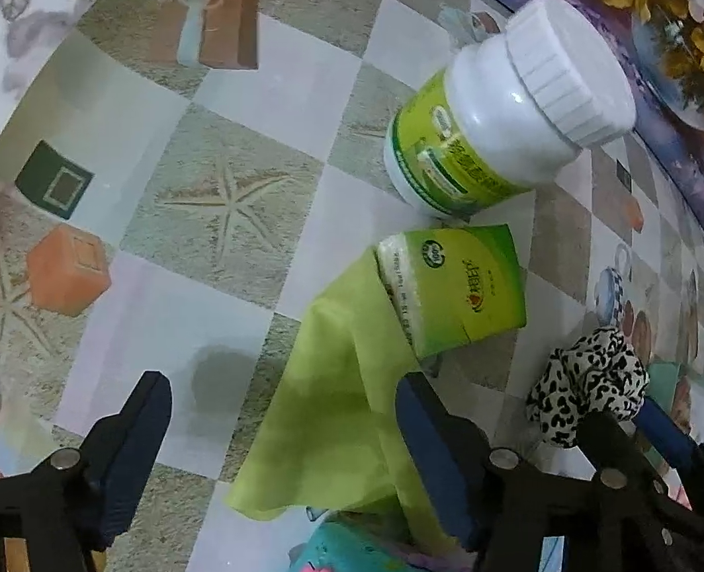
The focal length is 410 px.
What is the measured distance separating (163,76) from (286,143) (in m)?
0.06

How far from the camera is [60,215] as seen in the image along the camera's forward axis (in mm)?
111

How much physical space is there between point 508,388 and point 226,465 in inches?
5.50

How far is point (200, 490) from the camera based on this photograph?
12.7 centimetres

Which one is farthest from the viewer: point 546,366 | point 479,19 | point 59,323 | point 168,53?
point 479,19

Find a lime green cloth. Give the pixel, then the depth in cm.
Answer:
(335,415), 14.5 cm

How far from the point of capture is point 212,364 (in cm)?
13.5

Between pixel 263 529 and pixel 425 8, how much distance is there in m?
0.29

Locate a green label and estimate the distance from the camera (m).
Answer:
(450, 157), 0.138 m

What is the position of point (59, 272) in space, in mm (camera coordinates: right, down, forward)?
(-97, -4, 110)

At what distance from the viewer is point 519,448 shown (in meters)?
0.19

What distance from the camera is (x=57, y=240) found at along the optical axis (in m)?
0.11

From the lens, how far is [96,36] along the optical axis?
109 millimetres

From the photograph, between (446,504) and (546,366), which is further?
(546,366)

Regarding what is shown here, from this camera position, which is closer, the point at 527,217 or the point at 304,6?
the point at 304,6

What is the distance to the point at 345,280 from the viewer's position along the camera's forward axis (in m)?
0.15

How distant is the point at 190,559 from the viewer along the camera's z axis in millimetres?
120

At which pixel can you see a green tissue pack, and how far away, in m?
(468, 283), 0.157 m

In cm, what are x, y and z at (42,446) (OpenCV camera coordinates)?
(-10.2, 5.7, 10.0)

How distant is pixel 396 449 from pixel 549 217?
16.5cm
